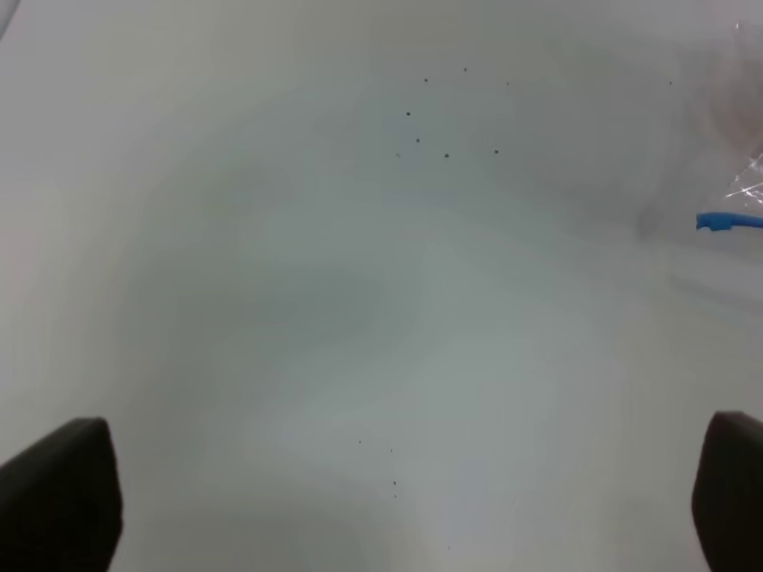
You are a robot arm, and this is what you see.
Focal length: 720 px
Operator: Along the tool's pointing axis, how far past the tip is the blue strip @ (727, 219)? Measure in cm. Reply in plain English.
Robot: Roughly 33.1 cm.
Operator: can u tell if the blue strip @ (727, 219) is left or right of gripper
Reply in plain English.
Robot: Right for the blue strip @ (727, 219).
